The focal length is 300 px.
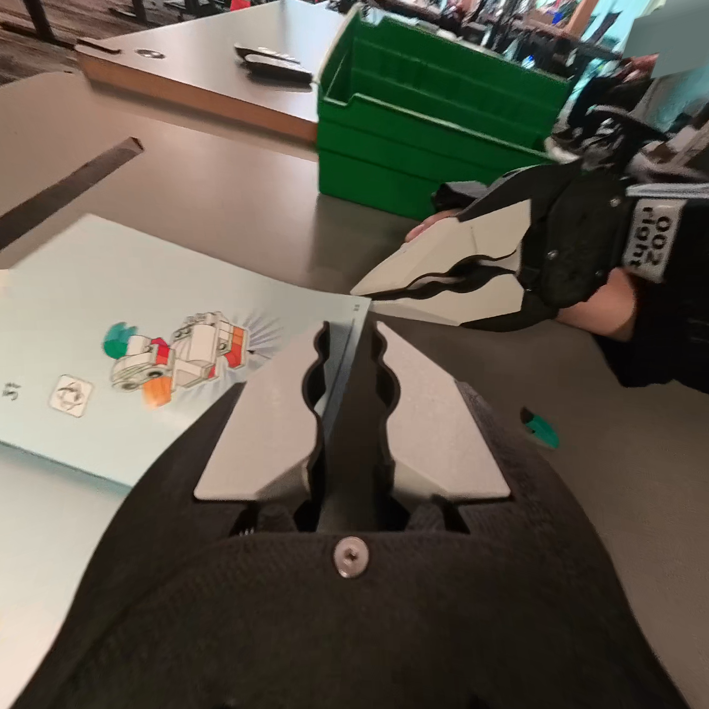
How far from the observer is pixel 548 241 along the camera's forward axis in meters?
0.162

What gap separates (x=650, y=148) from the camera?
1.348m

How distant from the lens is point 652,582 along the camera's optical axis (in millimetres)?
164

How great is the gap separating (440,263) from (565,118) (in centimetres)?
498.4

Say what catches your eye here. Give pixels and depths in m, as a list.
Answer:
- pale blue instruction booklet page (161, 307): 0.193 m
- small green brick (541, 431): 0.201 m

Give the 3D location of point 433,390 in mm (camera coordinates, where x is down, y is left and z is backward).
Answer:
(11, -25, -92)

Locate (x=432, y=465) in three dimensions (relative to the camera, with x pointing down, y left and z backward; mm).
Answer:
(26, -18, -70)

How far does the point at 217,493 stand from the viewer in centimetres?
6.4

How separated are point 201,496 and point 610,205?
0.228 meters

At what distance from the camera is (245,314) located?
0.194 m

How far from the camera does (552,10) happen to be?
3707mm

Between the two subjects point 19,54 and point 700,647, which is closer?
point 700,647

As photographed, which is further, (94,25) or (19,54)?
(94,25)

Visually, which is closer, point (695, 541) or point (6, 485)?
point (6, 485)

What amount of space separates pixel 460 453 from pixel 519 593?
2.9 cm

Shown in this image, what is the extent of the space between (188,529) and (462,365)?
210 mm

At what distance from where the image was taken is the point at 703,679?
5.62 inches

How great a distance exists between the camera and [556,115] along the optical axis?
0.392 m
